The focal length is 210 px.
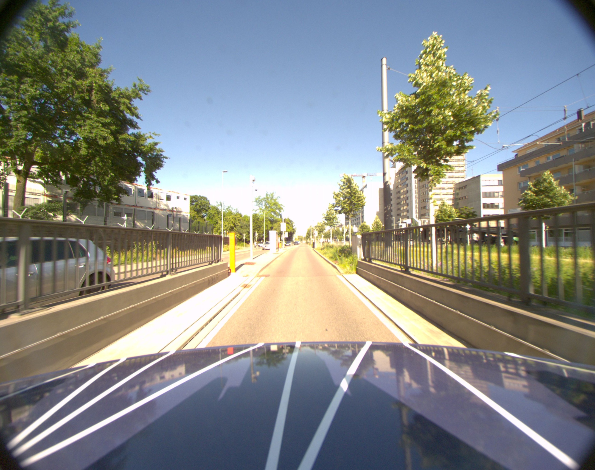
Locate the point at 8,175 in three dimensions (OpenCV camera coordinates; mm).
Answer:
(-20736, -4408, 14951)

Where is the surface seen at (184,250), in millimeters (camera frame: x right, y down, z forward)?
(-2945, 334, 5380)

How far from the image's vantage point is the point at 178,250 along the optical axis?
509 centimetres

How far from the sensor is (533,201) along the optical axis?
15.4m

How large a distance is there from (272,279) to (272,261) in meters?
5.28

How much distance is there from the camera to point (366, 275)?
669 centimetres

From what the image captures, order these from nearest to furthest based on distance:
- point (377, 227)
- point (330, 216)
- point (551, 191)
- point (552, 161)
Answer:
point (551, 191)
point (330, 216)
point (552, 161)
point (377, 227)

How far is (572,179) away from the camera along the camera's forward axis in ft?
90.5

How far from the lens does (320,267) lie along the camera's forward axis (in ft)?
35.5

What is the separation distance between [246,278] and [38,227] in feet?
31.4

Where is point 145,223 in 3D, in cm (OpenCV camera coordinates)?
(-1987, -176, 2706)

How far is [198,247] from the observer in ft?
20.2

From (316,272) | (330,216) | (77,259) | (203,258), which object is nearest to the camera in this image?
(77,259)

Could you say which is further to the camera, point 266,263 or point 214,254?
point 266,263

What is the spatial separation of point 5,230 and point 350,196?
1752 cm

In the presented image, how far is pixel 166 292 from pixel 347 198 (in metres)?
13.7

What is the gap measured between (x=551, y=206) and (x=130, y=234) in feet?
95.7

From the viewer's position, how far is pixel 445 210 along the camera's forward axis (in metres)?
25.7

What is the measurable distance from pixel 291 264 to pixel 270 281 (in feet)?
15.2

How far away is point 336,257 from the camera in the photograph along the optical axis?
476 inches

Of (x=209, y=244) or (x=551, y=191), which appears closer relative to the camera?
(x=209, y=244)

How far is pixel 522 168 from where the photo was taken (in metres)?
35.7

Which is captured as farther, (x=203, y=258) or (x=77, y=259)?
(x=203, y=258)
